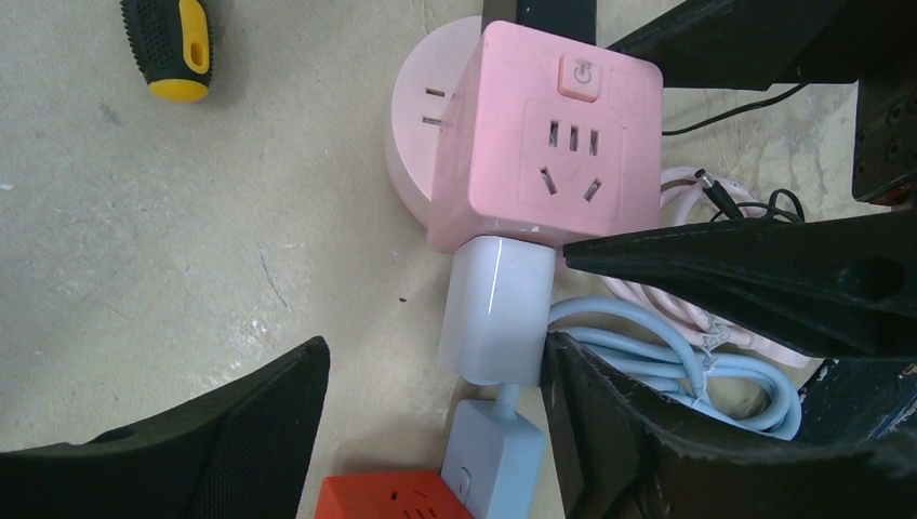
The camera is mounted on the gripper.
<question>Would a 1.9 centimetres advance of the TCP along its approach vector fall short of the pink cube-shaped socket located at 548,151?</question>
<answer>Yes.</answer>
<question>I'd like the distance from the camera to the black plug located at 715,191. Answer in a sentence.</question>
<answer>From the lens, the black plug located at 715,191 is about 24.3 centimetres away.</answer>
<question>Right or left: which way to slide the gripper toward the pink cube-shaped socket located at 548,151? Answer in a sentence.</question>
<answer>To grasp the pink cube-shaped socket located at 548,151, the jaws have to slide right.</answer>
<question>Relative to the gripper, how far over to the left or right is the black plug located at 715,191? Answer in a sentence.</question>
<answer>The lateral offset of the black plug located at 715,191 from the gripper fingertips is 14.0 centimetres to the right.</answer>
